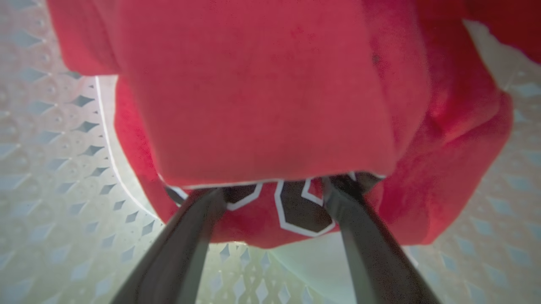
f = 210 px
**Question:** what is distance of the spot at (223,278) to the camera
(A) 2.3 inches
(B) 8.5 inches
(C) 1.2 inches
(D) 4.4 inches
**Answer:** (D)

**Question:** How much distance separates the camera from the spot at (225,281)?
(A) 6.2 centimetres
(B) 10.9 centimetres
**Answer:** (B)

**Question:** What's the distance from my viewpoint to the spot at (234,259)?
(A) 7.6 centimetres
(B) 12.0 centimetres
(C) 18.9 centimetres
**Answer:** (B)

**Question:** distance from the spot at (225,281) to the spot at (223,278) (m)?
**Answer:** 0.002 metres

